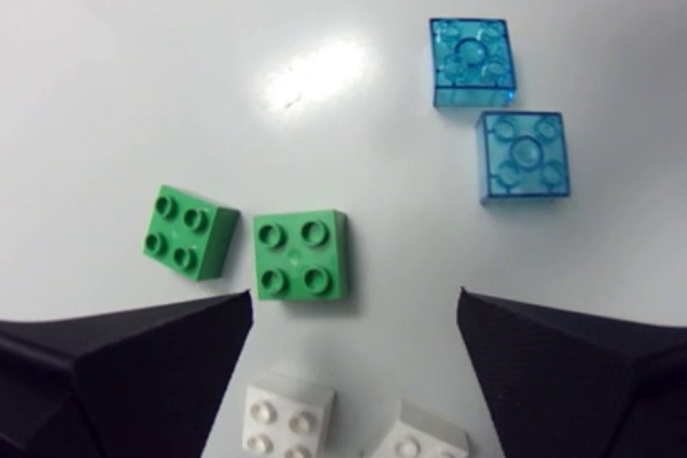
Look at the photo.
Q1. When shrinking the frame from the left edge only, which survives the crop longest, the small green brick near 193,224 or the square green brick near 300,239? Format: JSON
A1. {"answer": "the square green brick"}

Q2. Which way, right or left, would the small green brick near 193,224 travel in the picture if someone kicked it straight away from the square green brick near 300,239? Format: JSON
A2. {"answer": "left"}

